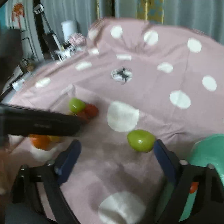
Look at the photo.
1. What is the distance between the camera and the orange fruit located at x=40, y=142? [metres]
about 0.168 m
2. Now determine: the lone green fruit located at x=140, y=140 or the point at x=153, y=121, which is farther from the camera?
the point at x=153, y=121
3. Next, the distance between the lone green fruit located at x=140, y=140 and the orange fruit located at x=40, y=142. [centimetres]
about 19.0 cm
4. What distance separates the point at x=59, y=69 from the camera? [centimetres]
about 41.5 cm
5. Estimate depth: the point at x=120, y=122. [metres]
about 0.215 m
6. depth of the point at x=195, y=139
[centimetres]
about 14.9 cm
